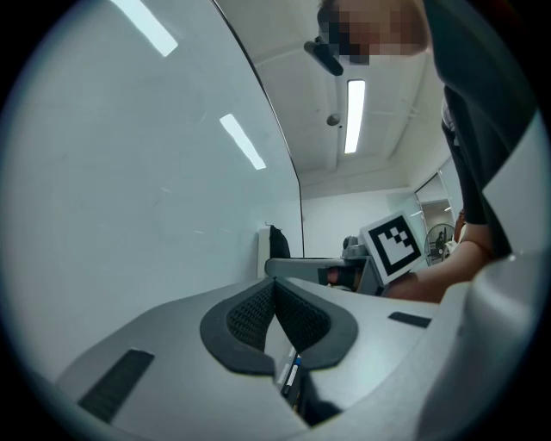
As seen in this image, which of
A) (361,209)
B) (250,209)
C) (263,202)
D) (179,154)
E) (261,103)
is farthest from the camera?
(361,209)

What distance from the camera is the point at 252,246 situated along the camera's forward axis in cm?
17.9

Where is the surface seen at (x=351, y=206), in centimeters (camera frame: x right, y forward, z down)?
(169.2, 263.7, -27.8)

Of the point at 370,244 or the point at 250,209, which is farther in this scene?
the point at 250,209

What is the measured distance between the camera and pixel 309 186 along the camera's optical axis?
3.158 meters

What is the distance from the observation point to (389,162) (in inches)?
99.96

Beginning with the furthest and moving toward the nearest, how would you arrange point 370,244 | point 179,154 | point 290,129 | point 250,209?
point 290,129
point 250,209
point 370,244
point 179,154

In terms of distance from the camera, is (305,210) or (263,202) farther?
(305,210)

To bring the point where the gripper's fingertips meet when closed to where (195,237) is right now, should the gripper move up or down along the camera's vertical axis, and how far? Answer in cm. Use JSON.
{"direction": "up", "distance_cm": 3.9}

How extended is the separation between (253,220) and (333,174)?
3400 millimetres

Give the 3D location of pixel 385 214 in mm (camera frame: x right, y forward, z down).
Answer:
(2342, 2289, -101)

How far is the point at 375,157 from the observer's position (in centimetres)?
263.0

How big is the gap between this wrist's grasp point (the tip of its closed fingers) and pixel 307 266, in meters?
0.042

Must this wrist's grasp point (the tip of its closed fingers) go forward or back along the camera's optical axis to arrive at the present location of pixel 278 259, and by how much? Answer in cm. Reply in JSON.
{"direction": "forward", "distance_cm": 4.7}

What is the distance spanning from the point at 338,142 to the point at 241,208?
3109 mm

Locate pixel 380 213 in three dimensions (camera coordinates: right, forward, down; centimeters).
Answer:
(224.1, 234.4, -12.0)

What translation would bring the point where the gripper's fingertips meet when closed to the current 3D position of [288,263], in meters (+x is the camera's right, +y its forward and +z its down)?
(0.008, 0.039, 0.000)

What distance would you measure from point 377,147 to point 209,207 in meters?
3.700

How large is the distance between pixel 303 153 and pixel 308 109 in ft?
3.293

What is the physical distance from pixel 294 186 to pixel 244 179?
0.495 m

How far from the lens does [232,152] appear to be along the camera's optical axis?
15.1cm

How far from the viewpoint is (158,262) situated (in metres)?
0.062

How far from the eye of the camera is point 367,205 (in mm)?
2507

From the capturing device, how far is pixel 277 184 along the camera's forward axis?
1.141 feet

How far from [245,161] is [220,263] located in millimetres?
148

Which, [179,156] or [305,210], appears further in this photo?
[305,210]

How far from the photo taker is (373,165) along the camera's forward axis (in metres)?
2.688
